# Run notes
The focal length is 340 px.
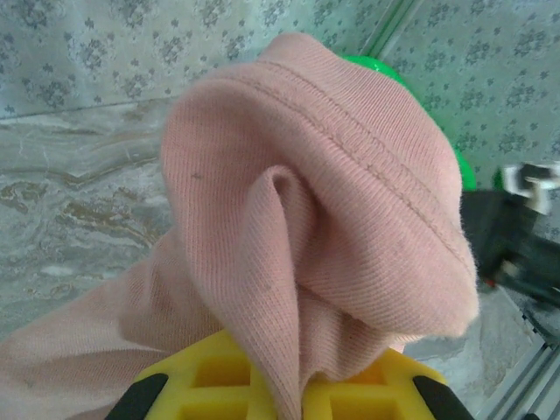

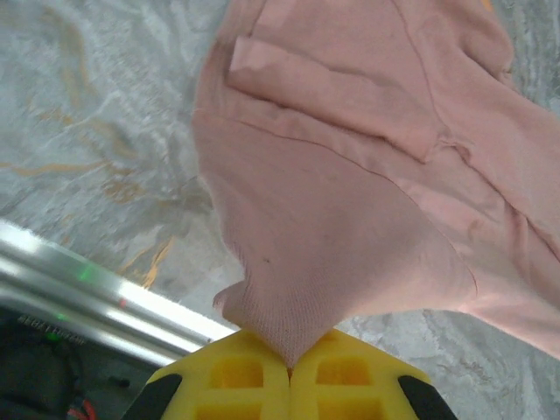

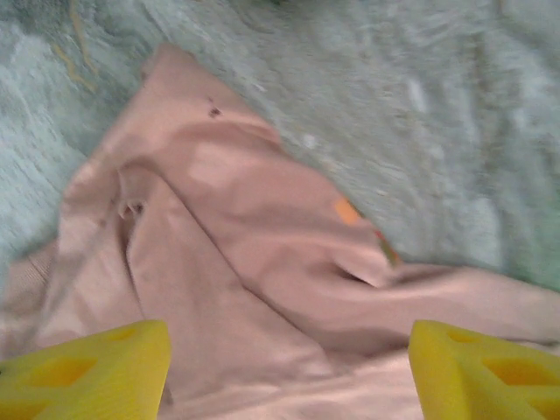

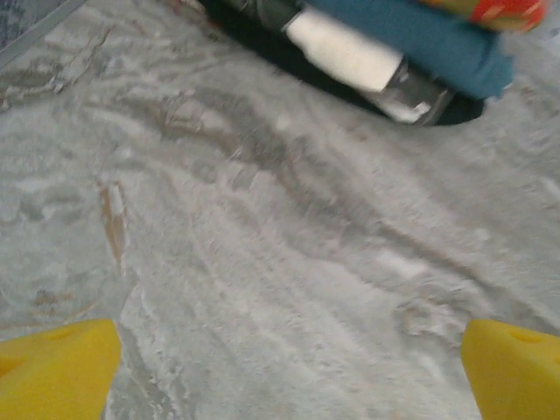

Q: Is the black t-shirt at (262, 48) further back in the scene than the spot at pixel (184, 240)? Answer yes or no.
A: Yes
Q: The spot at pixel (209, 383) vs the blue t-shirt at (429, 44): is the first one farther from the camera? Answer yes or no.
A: No
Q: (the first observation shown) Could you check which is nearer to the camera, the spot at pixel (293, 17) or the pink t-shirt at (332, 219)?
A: pink t-shirt at (332, 219)
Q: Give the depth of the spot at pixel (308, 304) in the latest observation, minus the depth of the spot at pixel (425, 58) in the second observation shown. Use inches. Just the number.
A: -3.2
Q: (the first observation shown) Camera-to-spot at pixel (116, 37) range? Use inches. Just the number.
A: 18.7
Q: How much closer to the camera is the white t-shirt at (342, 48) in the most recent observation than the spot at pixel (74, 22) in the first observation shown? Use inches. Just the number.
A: 7.6
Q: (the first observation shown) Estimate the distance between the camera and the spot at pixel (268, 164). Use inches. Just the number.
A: 2.6
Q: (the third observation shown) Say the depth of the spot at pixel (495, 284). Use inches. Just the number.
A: 15.4
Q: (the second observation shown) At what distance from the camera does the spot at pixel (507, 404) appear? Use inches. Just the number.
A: 18.3
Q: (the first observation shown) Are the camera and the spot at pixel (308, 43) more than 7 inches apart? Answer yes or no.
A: No
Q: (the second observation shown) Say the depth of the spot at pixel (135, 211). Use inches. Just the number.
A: 9.4
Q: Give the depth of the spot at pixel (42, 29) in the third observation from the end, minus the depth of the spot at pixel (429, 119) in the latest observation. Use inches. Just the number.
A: -2.3
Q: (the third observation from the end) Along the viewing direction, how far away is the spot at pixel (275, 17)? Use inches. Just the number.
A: 9.7
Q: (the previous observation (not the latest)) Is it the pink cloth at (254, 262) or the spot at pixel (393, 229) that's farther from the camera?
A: spot at pixel (393, 229)
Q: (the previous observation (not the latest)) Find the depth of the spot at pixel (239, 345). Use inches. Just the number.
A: 9.4
